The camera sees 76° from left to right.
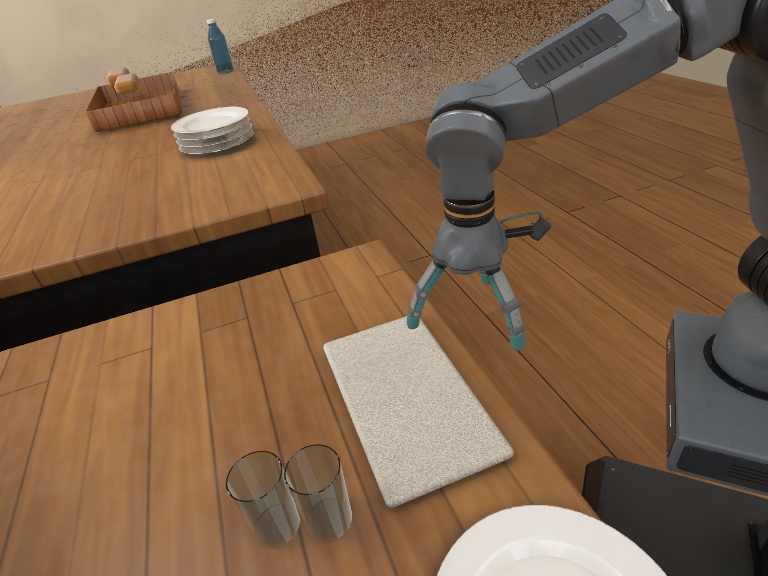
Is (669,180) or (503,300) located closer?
(503,300)

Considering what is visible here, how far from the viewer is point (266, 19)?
12.391 feet

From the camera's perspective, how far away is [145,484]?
0.75m

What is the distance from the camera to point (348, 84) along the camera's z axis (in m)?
4.25

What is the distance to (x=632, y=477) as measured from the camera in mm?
1300

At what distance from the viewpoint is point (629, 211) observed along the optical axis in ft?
9.44

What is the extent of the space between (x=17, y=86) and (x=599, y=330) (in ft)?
13.43

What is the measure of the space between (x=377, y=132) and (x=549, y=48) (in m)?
4.20

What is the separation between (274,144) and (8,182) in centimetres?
97.5

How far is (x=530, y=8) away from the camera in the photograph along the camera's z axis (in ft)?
14.70

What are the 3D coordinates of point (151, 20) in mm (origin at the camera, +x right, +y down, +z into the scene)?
(-1677, -1930, 3523)

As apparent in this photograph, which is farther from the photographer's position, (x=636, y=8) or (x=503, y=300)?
(x=503, y=300)

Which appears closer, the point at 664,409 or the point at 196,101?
the point at 664,409

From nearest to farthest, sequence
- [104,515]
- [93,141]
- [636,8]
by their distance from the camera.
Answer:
[636,8], [104,515], [93,141]

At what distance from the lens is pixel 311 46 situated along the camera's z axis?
399.0 centimetres

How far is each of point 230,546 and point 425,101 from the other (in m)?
4.50

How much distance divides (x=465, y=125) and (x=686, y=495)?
1.24 m

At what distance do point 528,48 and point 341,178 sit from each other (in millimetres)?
2427

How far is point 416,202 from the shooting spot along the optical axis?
3.29m

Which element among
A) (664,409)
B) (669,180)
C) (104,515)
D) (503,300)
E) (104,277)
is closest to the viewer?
(503,300)

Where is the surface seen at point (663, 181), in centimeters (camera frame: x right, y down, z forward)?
(178.8, -68.1, 312.5)

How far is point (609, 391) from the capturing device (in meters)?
1.85

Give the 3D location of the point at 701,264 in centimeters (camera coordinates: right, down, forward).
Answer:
(156.1, -11.6, 240.1)
